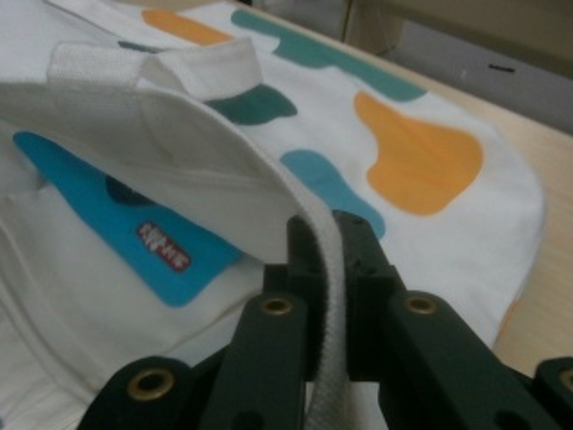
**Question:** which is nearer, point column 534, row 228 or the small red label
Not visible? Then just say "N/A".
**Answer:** the small red label

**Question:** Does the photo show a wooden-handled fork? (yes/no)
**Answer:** no

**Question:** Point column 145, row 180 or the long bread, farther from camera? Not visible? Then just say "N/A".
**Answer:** N/A

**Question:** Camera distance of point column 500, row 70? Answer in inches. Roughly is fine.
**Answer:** 88 inches

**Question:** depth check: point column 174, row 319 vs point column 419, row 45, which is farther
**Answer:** point column 419, row 45

